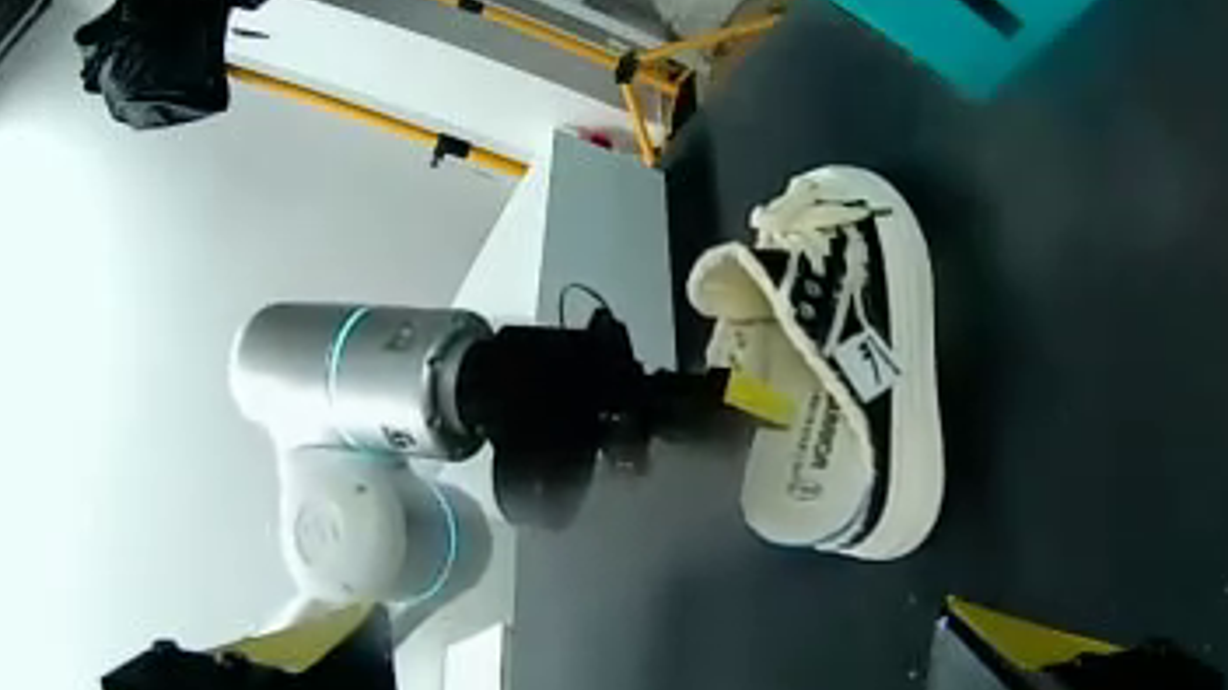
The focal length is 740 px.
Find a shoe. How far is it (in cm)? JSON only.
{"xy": [820, 309], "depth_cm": 38.6}
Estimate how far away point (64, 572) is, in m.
1.193
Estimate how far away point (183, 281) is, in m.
1.644
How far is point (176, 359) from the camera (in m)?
1.559
